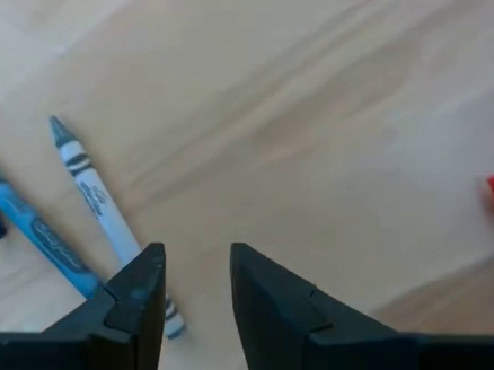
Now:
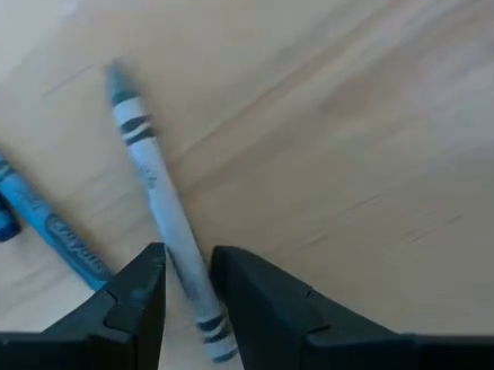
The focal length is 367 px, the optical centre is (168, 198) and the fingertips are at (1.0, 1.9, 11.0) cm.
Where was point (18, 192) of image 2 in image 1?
[8, 198]
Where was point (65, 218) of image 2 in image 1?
[49, 221]
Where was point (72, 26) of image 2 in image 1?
[61, 65]
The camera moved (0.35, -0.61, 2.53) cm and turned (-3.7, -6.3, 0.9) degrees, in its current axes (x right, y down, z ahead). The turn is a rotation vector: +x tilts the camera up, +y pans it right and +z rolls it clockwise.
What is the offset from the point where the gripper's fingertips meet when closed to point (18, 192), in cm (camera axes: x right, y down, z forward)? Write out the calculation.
Same point in image 1: (8, 198)
Lens distortion: small
With the camera's turn undone = (8, 198) rotated by (3.7, 6.3, -0.9) degrees = (54, 177)
Disparity in x = 54 - 18 = 36 px
Pixels from centre = 54 - 168 = -114 px
Depth = (focal length × move right - pixels from centre × move ahead) / disparity = (367 × 0.35 - (-114) × 2.53) / 36 = (128.45 - (-288.42)) / 36 = 416.87 / 36 = 11.6 cm
Right of the camera = (x - centre x) × depth / focal length = (18 - 168) × 11.6 / 367 = -4.7 cm
Down from the camera = (y - centre y) × depth / focal length = (192 - 198) × 11.6 / 367 = -0.2 cm
Offset = (right, down, depth) - fingertips = (-4.7, -0.2, 11.6) - (1.0, 1.9, 11.0) = (-5.7, -2.1, 0.6) cm
Between the fingers? no
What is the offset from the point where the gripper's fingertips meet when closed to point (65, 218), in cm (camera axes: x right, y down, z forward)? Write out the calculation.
Same point in image 1: (49, 221)
Lens distortion: small
With the camera's turn undone = (49, 221) rotated by (3.7, 6.3, -0.9) degrees = (93, 198)
Disparity in x = 93 - 65 = 28 px
Pixels from centre = 93 - 168 = -75 px
Depth = (focal length × move right - pixels from centre × move ahead) / disparity = (367 × 0.35 - (-75) × 2.53) / 28 = (128.45 - (-189.75)) / 28 = 318.2 / 28 = 11.4 cm
Right of the camera = (x - centre x) × depth / focal length = (65 - 168) × 11.4 / 367 = -3.2 cm
Down from the camera = (y - centre y) × depth / focal length = (218 - 198) × 11.4 / 367 = 0.6 cm
Offset = (right, down, depth) - fingertips = (-3.2, 0.6, 11.4) - (1.0, 1.9, 11.0) = (-4.2, -1.3, 0.4) cm
Between the fingers? maybe
